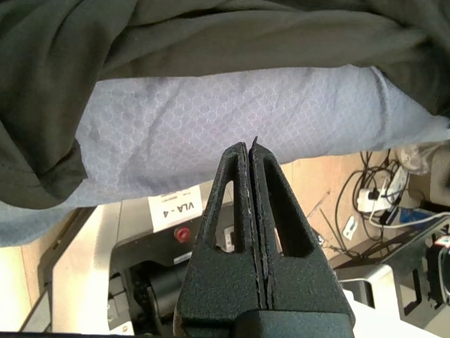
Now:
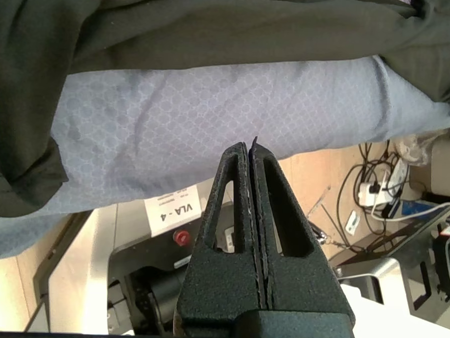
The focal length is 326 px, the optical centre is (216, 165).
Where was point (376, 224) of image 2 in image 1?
[374, 230]
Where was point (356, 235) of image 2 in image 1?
[353, 240]
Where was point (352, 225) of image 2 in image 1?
[349, 229]
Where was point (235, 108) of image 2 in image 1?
[242, 117]
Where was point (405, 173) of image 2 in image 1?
[405, 181]
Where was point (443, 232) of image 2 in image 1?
[437, 241]
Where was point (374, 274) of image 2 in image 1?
[367, 279]
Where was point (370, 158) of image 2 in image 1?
[370, 165]
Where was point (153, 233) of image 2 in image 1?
[155, 228]
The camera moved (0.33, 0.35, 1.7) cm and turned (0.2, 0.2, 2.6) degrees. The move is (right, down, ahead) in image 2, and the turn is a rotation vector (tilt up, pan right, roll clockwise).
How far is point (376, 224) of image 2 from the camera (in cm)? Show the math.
Match in image 1: (374, 230)
Lens distortion: small
Without the rotation = (374, 230) rotated by (-0.2, -0.2, -2.6) degrees = (376, 224)
Parallax in x = 376 - 376 = 0 px, too small to triangulate
Depth by eye ≈ 143.0 cm
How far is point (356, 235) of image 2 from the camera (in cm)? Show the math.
Match in image 1: (353, 240)
Lens distortion: small
Without the rotation = (353, 240) rotated by (-0.2, -0.2, -2.6) degrees = (355, 235)
Parallax in x = 355 - 356 = -1 px, too small to triangulate
Depth by eye ≈ 135.3 cm
